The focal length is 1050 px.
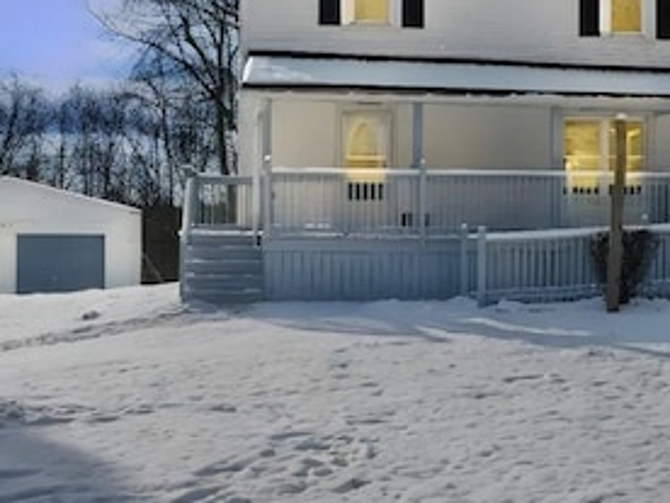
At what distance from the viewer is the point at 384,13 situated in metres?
20.5

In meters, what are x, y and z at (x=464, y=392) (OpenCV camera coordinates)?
(1.27, 1.36, 10.27)

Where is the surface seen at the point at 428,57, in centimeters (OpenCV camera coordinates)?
(184, -383, 2048)

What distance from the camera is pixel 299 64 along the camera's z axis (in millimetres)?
19373

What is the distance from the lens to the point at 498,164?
811 inches

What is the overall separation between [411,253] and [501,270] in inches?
63.0

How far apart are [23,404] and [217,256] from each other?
7.13 meters

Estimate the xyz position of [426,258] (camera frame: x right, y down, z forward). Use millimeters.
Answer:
(1442, 108, 16552)

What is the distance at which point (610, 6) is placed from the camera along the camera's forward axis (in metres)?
20.9

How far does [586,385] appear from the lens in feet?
34.1

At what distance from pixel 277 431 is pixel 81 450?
5.05ft

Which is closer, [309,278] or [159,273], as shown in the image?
[309,278]

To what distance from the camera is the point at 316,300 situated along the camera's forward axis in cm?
1673

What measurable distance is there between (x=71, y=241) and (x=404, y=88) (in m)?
15.4

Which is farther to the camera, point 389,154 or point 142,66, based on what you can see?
point 142,66

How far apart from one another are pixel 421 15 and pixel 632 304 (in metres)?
8.34

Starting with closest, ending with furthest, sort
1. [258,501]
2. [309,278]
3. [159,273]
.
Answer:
[258,501]
[309,278]
[159,273]

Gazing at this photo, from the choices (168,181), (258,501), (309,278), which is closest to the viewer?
(258,501)

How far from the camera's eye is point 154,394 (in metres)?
10.8

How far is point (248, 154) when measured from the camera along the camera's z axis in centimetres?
2159

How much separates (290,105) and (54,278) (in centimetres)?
1312

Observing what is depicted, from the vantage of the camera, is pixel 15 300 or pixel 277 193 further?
pixel 15 300

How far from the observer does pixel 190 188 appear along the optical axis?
1871cm
